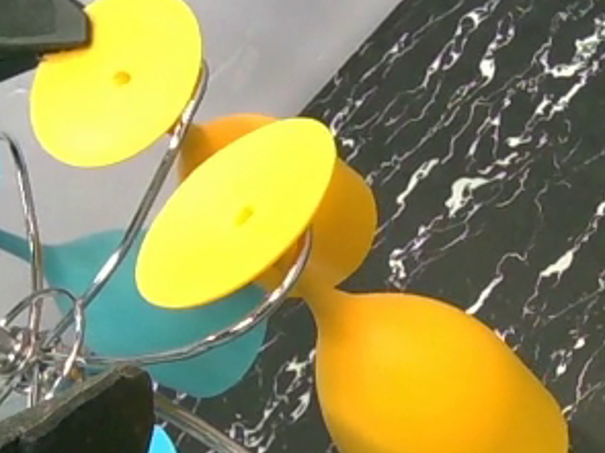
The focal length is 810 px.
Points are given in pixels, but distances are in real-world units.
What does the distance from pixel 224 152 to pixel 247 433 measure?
1.403ft

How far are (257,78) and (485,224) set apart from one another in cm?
33.6

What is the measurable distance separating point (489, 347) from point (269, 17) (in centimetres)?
61.9

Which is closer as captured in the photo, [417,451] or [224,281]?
[224,281]

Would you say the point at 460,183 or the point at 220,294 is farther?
the point at 460,183

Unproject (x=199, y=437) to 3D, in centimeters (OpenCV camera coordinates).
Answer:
(-4.0, 8.5, 32.7)

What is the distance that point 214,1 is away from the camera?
0.812 metres

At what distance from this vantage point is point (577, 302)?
21.39 inches

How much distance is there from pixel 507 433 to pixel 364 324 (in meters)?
0.066

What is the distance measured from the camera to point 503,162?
0.658 metres

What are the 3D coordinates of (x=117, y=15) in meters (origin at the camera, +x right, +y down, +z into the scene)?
(-0.069, -0.080, 0.329)

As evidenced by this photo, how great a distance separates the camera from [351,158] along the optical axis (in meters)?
0.776

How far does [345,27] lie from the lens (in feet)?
2.890

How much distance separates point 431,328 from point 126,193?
61.5cm

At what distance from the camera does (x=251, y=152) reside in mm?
272

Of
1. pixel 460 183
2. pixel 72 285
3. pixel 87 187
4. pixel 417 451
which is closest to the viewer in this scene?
pixel 417 451

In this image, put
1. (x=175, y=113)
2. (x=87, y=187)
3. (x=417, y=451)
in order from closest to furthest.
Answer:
1. (x=417, y=451)
2. (x=175, y=113)
3. (x=87, y=187)

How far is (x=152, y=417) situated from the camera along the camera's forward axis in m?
0.154

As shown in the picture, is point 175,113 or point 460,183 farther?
point 460,183

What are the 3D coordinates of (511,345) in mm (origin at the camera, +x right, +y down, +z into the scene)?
(148, 84, 556)

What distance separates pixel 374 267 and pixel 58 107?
1.287 feet

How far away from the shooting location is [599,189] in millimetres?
584

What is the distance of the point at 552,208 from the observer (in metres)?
0.601
